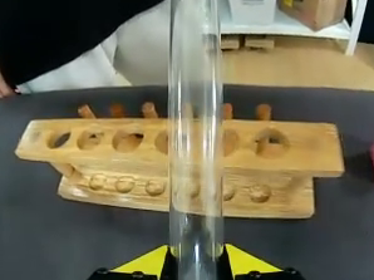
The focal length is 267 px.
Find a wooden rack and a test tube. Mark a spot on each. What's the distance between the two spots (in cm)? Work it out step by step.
Wooden rack: at (303, 152), depth ≈ 14.8 cm
Test tube: at (196, 111), depth ≈ 10.2 cm
Offset across the image ≈ 6.2 cm
Depth offset = 14.8 - 10.2 = 4.6 cm
Straight-line distance = √(offset across the image² + depth offset²) = √(6.2² + 4.6²) = 7.7 cm
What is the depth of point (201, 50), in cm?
10.5
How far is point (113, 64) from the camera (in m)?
0.473
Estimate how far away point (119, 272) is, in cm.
8.2
